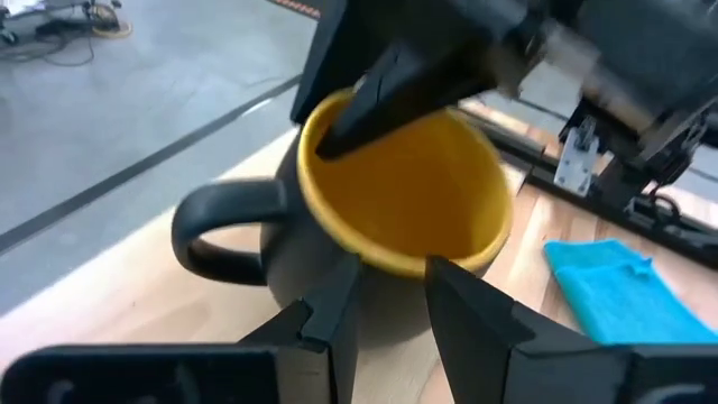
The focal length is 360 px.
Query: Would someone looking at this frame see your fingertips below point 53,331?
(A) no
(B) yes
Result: (A) no
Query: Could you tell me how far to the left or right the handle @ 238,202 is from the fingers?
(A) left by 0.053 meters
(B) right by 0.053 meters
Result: (A) left by 0.053 meters
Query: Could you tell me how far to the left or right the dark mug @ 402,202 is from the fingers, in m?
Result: Right by 0.011 meters.
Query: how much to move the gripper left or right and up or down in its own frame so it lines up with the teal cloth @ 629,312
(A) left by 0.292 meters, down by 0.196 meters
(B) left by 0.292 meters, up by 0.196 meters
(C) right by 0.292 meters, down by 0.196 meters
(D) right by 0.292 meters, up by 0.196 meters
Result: (C) right by 0.292 meters, down by 0.196 meters
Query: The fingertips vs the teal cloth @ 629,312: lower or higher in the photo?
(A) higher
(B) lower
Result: (A) higher
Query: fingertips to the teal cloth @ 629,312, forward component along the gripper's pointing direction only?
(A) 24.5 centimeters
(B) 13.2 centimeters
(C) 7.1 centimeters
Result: (A) 24.5 centimeters
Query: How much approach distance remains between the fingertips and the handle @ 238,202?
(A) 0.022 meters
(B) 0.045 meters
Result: (A) 0.022 meters
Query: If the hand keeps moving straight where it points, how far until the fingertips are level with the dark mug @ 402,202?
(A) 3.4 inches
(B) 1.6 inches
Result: (A) 3.4 inches
